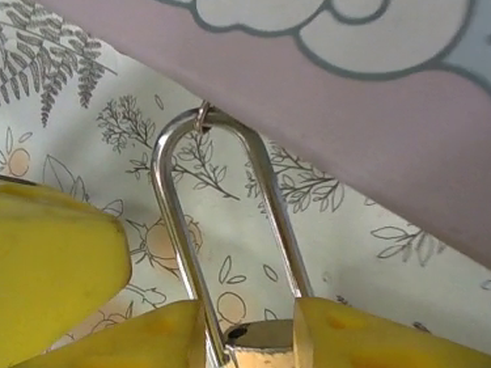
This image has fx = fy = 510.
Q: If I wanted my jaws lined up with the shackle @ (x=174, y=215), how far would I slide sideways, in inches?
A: left 0.6 in
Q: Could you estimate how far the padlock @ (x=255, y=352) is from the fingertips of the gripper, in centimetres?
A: about 2.5 cm
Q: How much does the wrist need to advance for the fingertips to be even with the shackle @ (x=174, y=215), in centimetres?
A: about 2.5 cm
